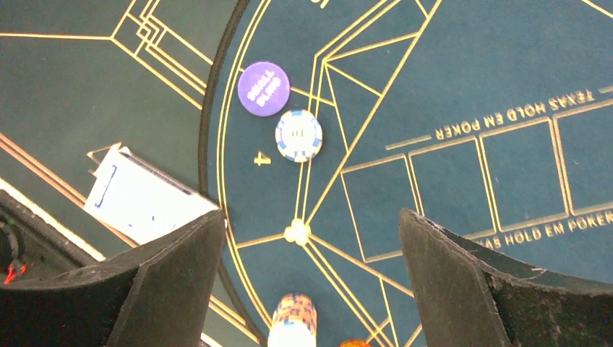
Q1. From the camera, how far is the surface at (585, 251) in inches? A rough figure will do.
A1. 11 inches

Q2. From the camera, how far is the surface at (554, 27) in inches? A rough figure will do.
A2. 10 inches

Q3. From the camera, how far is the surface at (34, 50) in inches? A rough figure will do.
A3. 12 inches

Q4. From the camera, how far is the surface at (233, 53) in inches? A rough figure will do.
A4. 11 inches

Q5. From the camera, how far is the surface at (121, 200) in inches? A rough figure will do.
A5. 12 inches

